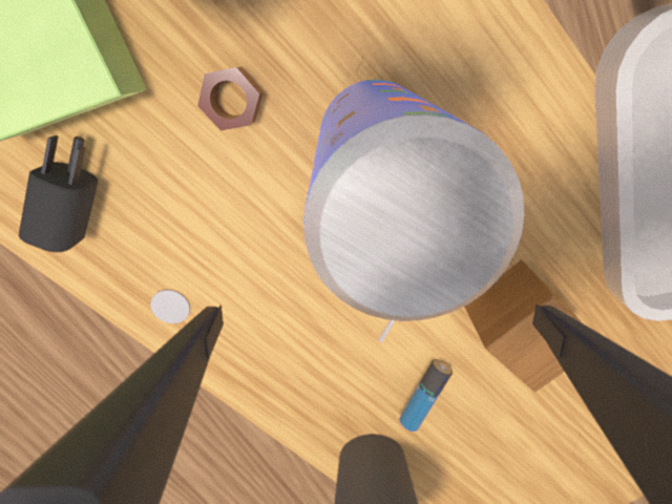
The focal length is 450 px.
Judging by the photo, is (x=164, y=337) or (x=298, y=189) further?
(x=164, y=337)

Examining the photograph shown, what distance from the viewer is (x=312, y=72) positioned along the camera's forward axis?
0.704ft

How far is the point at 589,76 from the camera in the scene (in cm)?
21.5

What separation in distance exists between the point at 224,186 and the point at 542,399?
0.245m

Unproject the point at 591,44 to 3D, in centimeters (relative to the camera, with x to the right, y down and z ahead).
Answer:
(12.0, -9.7, 21.0)

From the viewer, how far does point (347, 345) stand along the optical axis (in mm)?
280

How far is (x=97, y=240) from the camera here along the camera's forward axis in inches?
9.87

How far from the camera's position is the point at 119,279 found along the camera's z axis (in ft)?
0.856

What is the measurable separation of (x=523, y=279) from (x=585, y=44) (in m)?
0.118

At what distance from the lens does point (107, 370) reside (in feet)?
0.946

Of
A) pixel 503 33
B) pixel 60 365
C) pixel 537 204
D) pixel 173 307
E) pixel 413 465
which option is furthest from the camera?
pixel 413 465

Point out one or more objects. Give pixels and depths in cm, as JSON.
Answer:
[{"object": "cube", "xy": [513, 327], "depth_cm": 22.4}, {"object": "charger", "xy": [58, 201], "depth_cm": 21.0}, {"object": "nut", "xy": [213, 104], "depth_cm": 21.2}, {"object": "coin", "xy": [170, 306], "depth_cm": 26.6}, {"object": "battery", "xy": [425, 395], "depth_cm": 27.9}, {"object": "can", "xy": [407, 205], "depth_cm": 10.2}]

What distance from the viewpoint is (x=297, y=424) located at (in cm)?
30.7

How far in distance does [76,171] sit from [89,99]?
1.55 inches

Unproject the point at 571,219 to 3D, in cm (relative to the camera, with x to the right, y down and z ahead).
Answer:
(12.9, -1.8, 24.6)

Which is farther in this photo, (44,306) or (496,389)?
(496,389)

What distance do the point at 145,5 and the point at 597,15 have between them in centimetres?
20.6

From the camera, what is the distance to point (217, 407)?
0.301m
